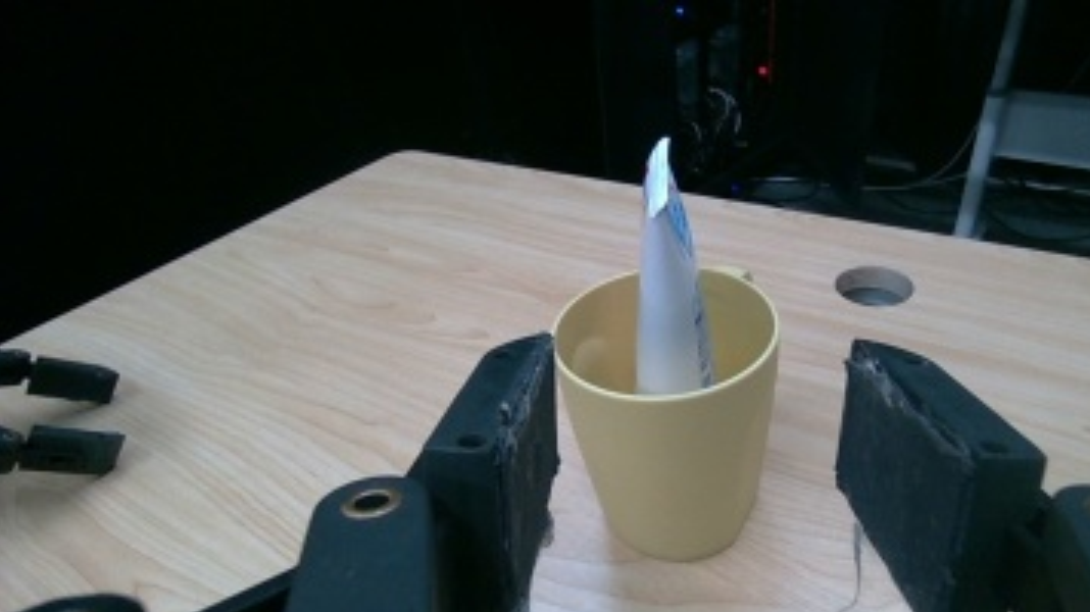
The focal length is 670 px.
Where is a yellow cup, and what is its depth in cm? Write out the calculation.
Position in the image: (672, 448)
Endpoints: (571, 414), (770, 414)
Size in the image = 770 - 571 = 199 px
True size ≈ 7.4 cm
Depth = focal length × true size / size in the image = 670 × 7.4 / 199 = 24.9 cm
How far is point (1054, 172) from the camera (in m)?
1.820
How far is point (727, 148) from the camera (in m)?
1.891
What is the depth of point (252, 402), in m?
0.407
